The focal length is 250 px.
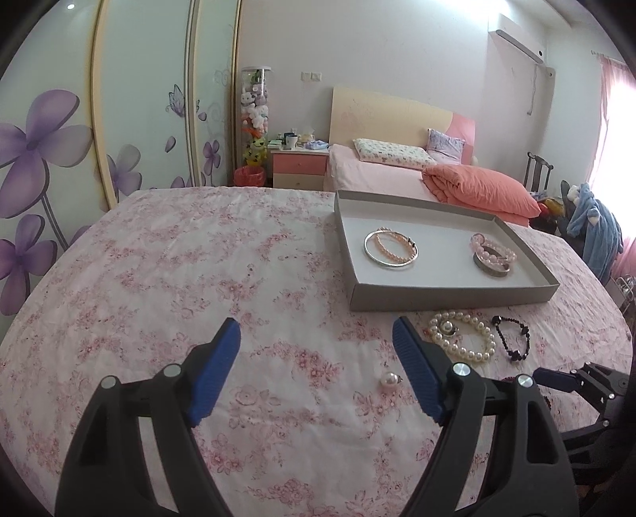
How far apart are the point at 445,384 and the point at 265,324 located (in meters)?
0.162

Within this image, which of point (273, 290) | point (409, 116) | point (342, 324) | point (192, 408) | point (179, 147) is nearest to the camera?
point (192, 408)

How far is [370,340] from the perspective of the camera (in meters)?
0.196

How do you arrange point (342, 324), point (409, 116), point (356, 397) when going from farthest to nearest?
point (409, 116) > point (342, 324) > point (356, 397)

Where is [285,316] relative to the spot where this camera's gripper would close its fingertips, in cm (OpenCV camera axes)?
(-2.8, 1.5, 8.0)

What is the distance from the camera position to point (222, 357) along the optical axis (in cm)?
8.9

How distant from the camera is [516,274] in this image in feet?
0.941

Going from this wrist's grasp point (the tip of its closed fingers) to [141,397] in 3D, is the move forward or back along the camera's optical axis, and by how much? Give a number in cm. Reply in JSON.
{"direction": "back", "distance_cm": 7.4}

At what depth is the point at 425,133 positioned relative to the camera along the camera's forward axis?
6.376ft

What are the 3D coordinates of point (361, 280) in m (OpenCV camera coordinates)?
(0.047, 0.022, 0.254)

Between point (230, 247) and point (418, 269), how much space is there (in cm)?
22.9

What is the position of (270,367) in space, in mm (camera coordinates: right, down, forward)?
(-35, 81, 169)

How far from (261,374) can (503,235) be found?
1.493 ft

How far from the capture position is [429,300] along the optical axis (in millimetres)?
213

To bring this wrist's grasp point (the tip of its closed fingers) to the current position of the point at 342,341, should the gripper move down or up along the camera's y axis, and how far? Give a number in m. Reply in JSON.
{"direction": "down", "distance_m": 0.033}

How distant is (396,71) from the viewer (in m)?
1.663

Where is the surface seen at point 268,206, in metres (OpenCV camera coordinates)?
(-0.077, -0.083, 0.376)

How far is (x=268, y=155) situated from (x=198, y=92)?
87.7 centimetres

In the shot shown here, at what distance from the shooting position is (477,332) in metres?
0.204

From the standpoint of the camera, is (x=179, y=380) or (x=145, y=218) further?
(x=145, y=218)

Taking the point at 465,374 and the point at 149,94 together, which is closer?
the point at 465,374

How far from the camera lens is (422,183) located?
59.90 inches

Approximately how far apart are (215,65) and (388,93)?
1508 millimetres

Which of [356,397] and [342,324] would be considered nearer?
[356,397]

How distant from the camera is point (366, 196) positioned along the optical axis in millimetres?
369

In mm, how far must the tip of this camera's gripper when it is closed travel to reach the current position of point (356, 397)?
75

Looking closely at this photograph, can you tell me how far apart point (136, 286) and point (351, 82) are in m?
2.293
